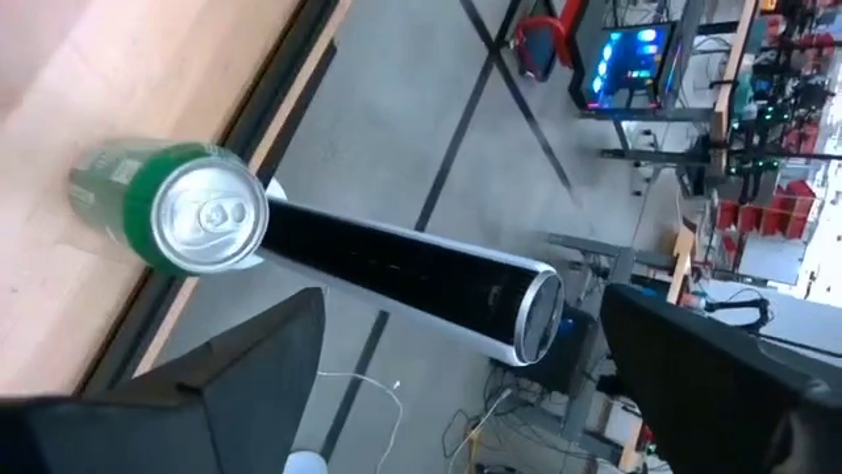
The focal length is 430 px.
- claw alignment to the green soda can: Left: 0.120 meters and up: 0.007 meters.
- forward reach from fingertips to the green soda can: 0.084 meters.
